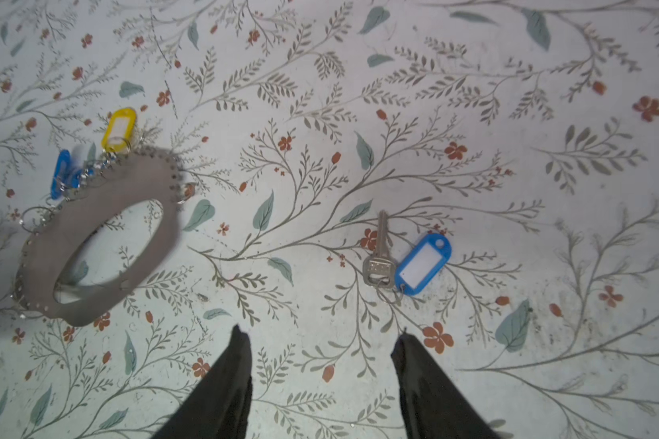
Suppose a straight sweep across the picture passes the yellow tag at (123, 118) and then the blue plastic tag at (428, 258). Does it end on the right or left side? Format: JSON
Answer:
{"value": "right"}
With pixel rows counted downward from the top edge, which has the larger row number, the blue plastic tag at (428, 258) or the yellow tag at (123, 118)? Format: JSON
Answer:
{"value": "the blue plastic tag"}
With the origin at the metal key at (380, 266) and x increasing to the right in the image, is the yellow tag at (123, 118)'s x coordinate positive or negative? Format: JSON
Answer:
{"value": "negative"}
